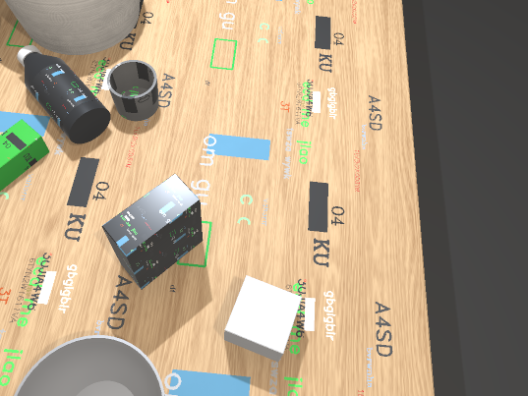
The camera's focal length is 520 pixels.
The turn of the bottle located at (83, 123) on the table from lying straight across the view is 47 degrees.
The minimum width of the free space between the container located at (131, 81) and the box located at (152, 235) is 152mm.
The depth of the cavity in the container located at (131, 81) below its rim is 53mm.
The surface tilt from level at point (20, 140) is 0 degrees.
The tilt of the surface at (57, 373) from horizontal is 65 degrees.
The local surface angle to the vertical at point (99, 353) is 24 degrees.
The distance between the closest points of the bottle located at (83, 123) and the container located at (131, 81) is 15mm.
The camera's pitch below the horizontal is 64 degrees.
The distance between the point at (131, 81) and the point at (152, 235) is 288mm.
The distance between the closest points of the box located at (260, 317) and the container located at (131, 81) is 264mm.
